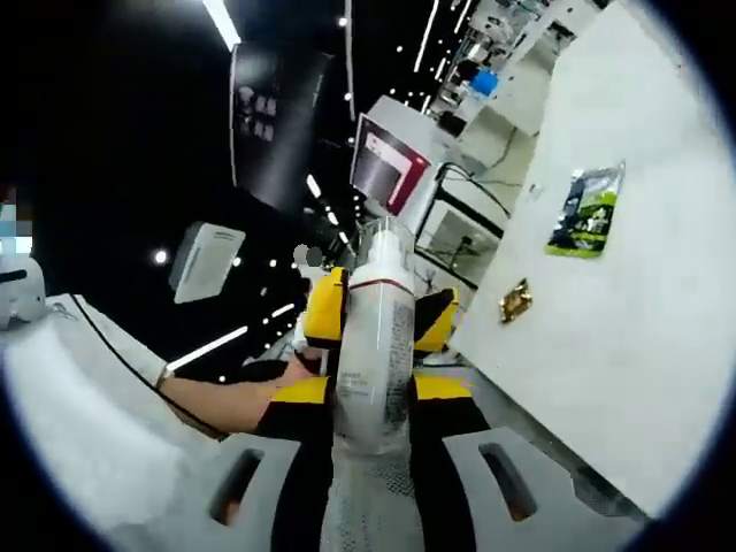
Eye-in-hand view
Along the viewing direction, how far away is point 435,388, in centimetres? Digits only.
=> 9.1
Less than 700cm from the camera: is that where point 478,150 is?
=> Yes.
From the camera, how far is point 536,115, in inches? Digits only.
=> 71.3
